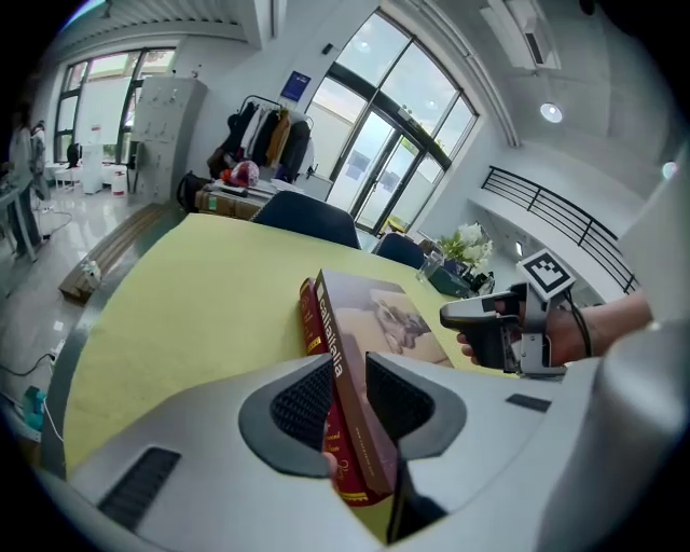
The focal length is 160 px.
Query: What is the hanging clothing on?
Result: A clothes rack
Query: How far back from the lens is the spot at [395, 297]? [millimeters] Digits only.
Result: 264
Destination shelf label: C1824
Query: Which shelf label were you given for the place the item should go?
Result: The item should go to the shelf labelled C1824.
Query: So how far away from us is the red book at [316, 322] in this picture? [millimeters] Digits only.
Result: 194
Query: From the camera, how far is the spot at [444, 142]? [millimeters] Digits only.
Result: 2971
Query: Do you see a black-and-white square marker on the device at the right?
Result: Yes, there is a black-and-white square marker on top of it.
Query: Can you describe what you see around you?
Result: I'm looking over a table with a yellow-green surface, where two books sit between gripper jaws and someone's hand holds another gripper-like device on the right. Beyond the table are dark chairs, a rack of clothes, tall windows with glass doors and some white flowers. People are standing in the far left of the bright, white-walled room.
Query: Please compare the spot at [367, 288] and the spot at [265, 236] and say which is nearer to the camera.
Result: spot at [367, 288]
